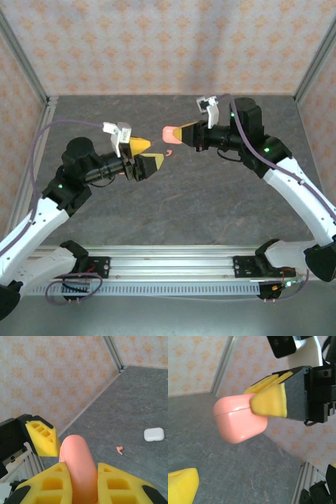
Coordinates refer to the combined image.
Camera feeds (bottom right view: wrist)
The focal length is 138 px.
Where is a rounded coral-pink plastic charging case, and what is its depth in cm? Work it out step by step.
Position in the image: (238, 420)
Edges: (230, 396), (249, 437)
Size in the image = sqrt((249 - 230)^2 + (437 - 396)^2) = 45 px
Real size ≈ 4.3 cm
Depth = focal length * real size / size in the image = 138 * 4.3 / 45 = 13.2 cm
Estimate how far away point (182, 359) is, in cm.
61.4
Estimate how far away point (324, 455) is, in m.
0.737
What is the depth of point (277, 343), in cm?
18.0
